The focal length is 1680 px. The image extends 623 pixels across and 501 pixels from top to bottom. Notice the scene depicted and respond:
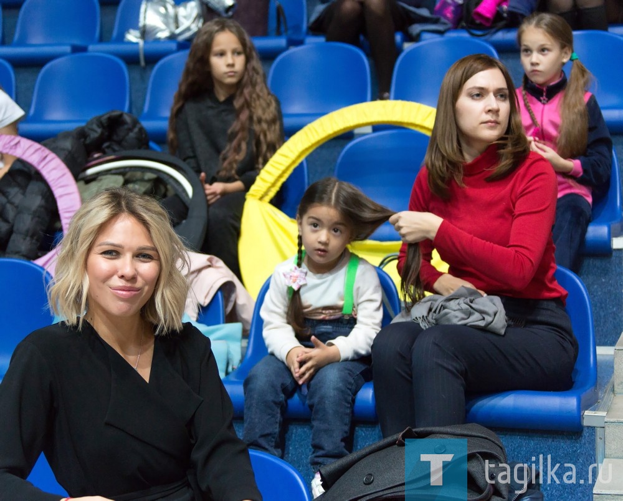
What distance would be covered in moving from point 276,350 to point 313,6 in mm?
4772

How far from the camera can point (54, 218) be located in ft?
19.8

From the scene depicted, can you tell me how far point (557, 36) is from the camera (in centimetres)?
546

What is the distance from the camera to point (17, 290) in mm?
5098

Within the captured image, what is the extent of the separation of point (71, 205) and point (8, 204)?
293 millimetres

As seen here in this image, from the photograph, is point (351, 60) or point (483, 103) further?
point (351, 60)

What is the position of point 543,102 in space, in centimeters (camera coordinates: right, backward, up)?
(77, -554, 49)

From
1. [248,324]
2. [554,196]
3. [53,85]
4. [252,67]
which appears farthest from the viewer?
[53,85]

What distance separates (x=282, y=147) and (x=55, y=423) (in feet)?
10.0

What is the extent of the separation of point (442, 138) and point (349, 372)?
2.14 feet

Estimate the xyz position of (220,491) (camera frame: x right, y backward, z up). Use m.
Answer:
(-0.15, -2.84, -0.41)

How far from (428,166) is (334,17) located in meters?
3.34

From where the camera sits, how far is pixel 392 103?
222 inches

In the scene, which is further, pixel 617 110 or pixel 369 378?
pixel 617 110

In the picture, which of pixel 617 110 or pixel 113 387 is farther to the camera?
pixel 617 110

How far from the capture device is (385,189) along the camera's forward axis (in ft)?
20.5

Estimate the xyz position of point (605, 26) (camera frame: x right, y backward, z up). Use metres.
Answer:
(1.23, -6.99, 0.93)

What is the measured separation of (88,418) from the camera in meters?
2.88

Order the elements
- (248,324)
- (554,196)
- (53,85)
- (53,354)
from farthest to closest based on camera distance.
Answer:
(53,85) > (248,324) > (554,196) > (53,354)

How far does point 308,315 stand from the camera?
4.59m

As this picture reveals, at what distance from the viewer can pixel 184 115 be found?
21.7 feet

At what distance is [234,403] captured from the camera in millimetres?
4367

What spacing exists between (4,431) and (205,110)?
3969 mm
